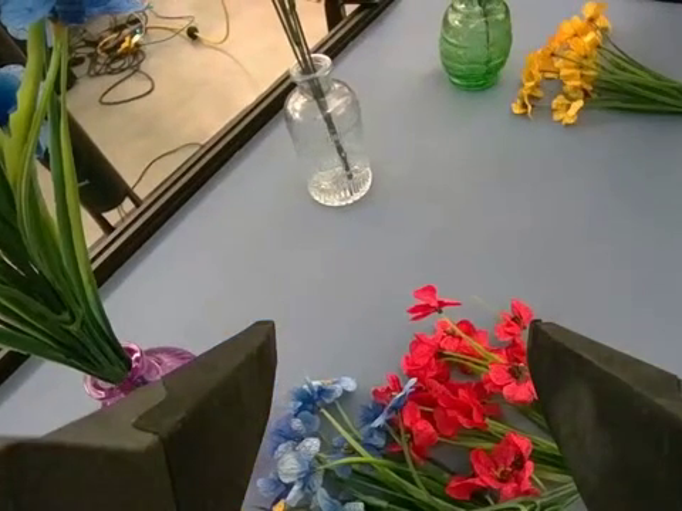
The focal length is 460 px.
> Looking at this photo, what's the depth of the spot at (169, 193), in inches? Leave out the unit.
18.5
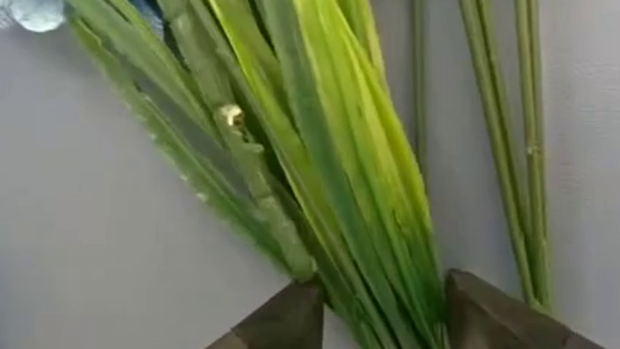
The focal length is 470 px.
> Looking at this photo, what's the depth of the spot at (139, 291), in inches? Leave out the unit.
4.8
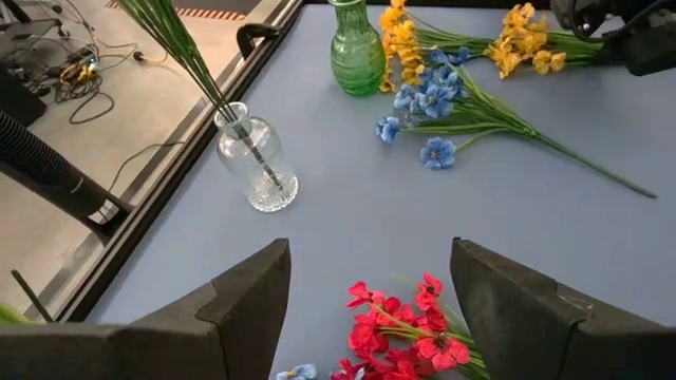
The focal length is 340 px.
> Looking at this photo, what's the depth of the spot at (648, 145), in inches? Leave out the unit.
14.5
